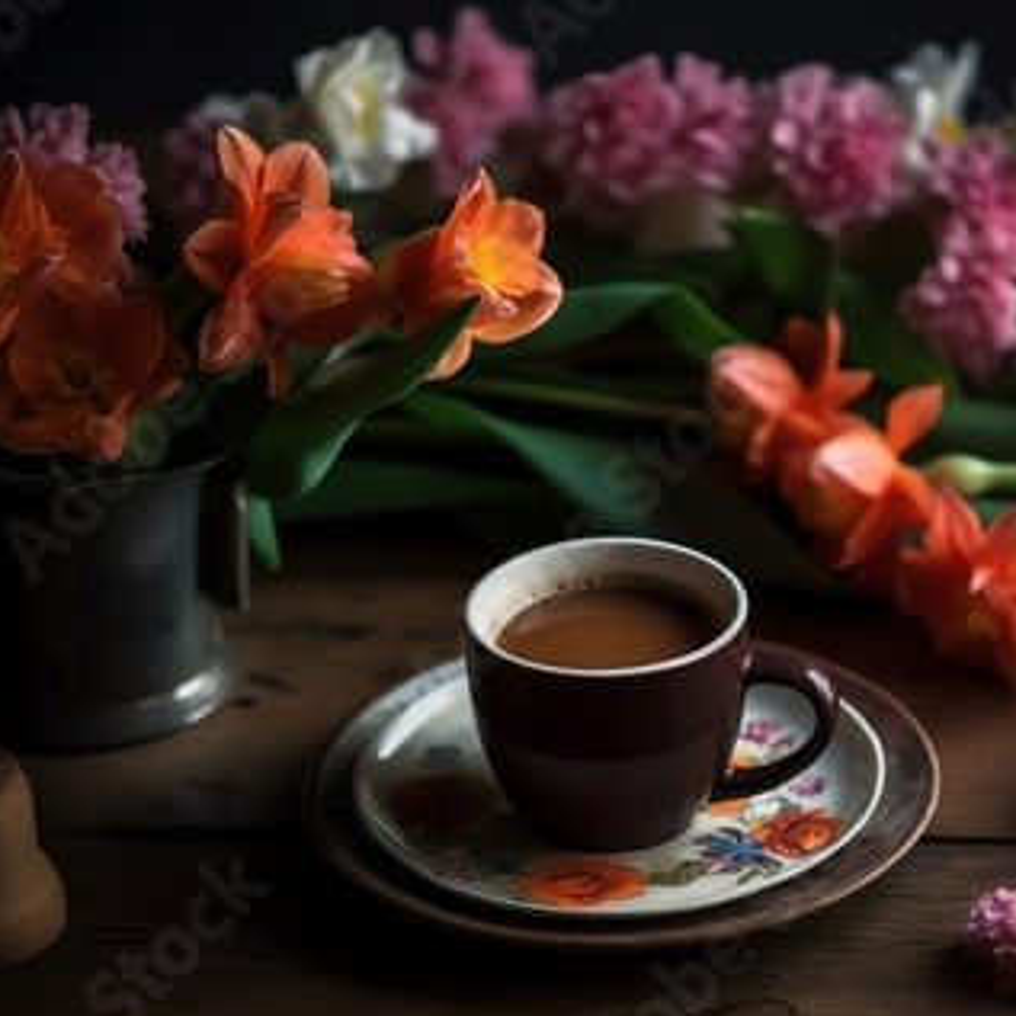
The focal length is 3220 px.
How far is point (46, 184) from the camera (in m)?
0.912
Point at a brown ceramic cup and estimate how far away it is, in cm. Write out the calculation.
Position in the image: (626, 709)
Edges: (469, 671), (828, 738)
Apparent span = √((828 - 469)² + (738 - 671)²) = 365 px
Physical span ≈ 10.3 cm
Depth = focal length × physical span / apparent span = 3220 × 10.3 / 365 = 90.9 cm
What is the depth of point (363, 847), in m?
0.927
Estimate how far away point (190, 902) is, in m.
0.927
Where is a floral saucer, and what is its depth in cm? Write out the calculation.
Position in the image: (674, 876)
Edges: (354, 806), (866, 818)
Apparent span = √((866 - 354)² + (818 - 806)²) = 512 px
Physical span ≈ 14.9 cm
Depth = focal length × physical span / apparent span = 3220 × 14.9 / 512 = 93.7 cm
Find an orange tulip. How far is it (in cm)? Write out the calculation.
Position in the image: (277, 261)
Edges: (274, 152), (283, 392)
Apparent span = √((283 - 274)² + (392 - 152)²) = 240 px
Physical span ≈ 6.8 cm
Depth = focal length × physical span / apparent span = 3220 × 6.8 / 240 = 91.2 cm
